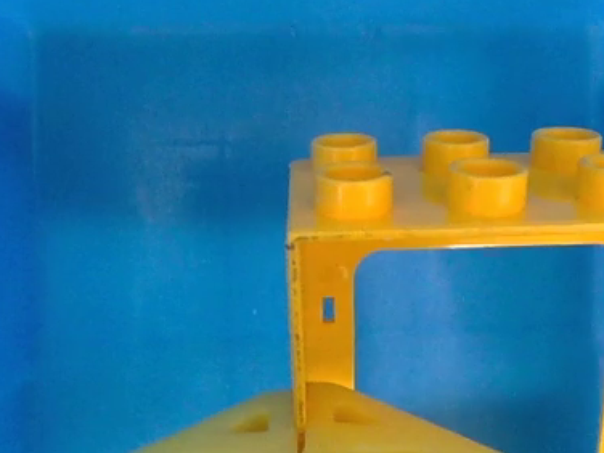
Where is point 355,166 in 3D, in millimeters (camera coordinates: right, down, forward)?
(7, -8, 79)

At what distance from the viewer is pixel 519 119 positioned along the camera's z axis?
143 mm

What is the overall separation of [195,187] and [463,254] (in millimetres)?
62

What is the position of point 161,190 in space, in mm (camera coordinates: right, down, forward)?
(-31, -8, 137)

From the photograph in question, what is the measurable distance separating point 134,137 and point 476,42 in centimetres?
7.9

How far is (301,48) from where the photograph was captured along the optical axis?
0.444 feet

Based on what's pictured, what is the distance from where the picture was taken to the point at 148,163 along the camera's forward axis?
0.447ft

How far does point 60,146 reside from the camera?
133mm

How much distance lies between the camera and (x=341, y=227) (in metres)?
0.07

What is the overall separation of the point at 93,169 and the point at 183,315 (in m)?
0.04

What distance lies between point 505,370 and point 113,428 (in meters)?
0.09

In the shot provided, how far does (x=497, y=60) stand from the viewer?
141 mm

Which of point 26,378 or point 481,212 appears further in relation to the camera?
point 26,378

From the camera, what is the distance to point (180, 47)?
0.13 meters

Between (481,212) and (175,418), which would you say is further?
(175,418)

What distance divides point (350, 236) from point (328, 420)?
26 mm

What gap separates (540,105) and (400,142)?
0.03 metres

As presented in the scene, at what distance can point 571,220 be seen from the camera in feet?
0.23

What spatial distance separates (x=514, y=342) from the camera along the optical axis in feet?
0.48

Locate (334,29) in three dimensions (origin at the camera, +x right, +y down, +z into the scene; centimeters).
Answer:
(0.7, -4.4, 13.6)

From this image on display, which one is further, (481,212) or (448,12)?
(448,12)
